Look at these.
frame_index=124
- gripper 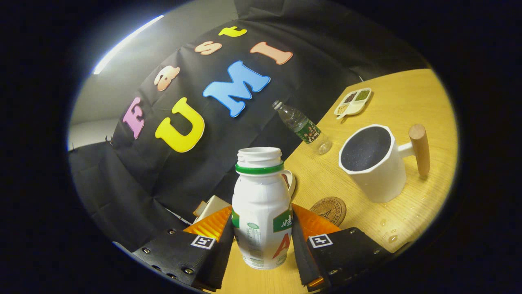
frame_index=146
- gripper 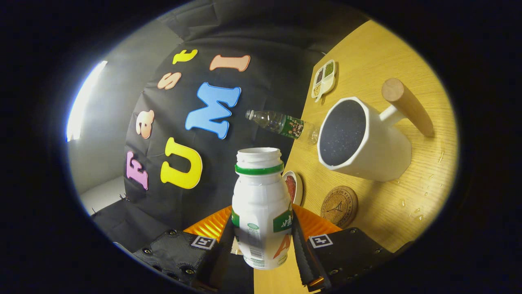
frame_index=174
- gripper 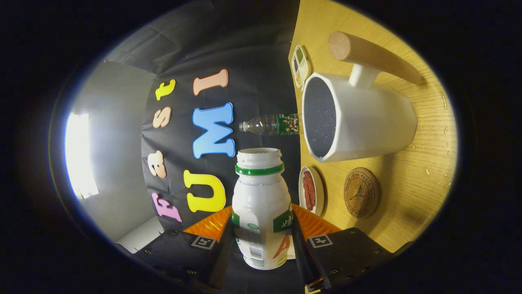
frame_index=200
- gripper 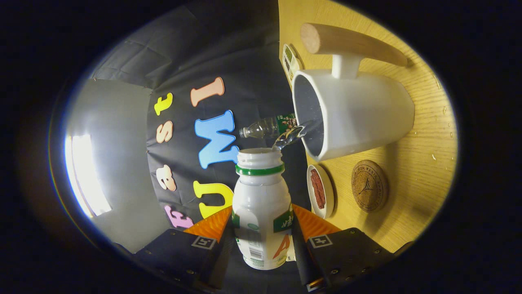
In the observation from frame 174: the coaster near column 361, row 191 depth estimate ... 0.14m
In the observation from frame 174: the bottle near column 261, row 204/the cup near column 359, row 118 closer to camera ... the cup
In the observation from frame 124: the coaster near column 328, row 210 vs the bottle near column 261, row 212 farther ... the coaster
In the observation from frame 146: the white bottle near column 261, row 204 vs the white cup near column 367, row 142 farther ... the white bottle
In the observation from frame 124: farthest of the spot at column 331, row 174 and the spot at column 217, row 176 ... the spot at column 217, row 176
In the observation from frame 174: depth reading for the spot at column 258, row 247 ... 0.09m
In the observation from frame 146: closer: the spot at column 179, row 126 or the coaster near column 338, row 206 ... the coaster near column 338, row 206
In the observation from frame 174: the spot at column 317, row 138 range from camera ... 0.10m
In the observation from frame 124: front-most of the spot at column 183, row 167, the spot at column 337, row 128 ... the spot at column 337, row 128
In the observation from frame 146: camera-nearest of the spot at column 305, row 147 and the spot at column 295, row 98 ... the spot at column 305, row 147
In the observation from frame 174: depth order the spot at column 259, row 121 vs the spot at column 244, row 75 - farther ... the spot at column 244, row 75
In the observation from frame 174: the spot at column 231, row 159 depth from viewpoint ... 0.76m
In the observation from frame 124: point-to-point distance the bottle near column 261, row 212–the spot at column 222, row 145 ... 0.68m
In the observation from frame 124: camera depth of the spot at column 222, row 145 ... 0.72m
